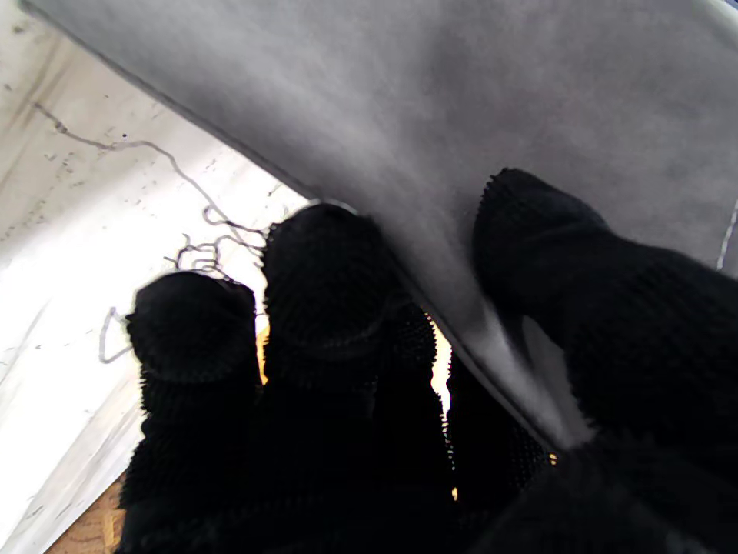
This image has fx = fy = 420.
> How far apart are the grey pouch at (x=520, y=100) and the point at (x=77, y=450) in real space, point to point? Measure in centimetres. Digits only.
37.8
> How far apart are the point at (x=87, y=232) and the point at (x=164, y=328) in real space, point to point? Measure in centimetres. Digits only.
12.4
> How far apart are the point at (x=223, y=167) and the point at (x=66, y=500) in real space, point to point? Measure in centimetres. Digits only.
37.2
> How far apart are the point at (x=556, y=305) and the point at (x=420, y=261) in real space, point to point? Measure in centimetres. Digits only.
3.0
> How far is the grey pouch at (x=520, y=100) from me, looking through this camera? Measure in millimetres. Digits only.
150
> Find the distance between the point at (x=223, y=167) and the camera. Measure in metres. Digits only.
0.214
